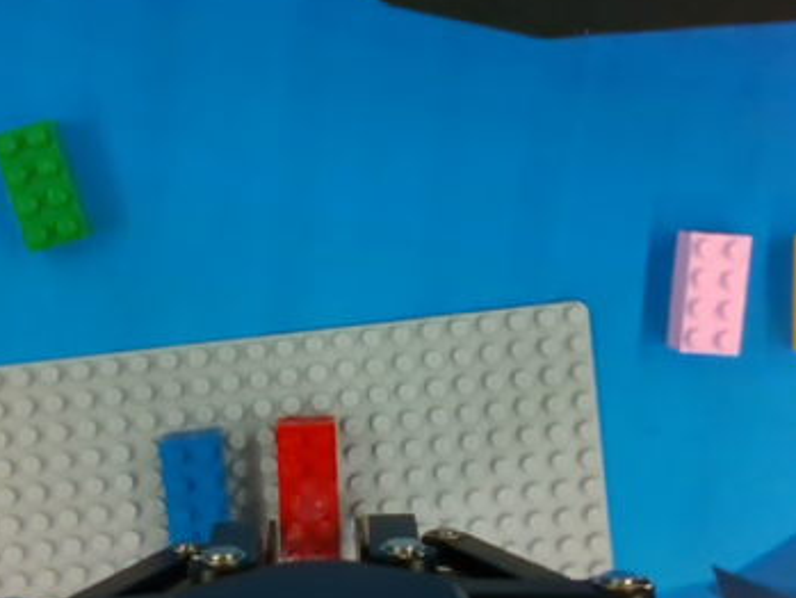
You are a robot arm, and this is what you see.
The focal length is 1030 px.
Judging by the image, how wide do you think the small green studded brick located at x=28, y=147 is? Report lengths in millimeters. 17 millimeters
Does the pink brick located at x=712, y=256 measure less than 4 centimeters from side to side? yes
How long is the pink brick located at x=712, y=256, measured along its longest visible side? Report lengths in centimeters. 3.2 centimeters
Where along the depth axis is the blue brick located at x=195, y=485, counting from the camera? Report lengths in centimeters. 27.1 centimeters
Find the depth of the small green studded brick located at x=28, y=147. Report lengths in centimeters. 26.9 centimeters
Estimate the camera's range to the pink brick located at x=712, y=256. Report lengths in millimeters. 275 millimeters
